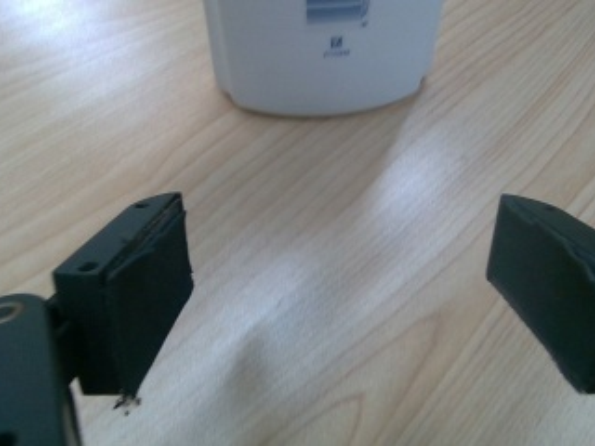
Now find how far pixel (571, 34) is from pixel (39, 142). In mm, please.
around 276 millimeters
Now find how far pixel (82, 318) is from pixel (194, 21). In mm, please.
around 203 millimeters
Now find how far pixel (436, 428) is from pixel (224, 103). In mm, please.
around 163 millimeters
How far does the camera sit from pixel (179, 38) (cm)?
around 22.1 centimeters
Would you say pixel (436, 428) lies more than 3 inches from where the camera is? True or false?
true
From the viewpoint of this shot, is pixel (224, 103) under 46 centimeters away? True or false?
true
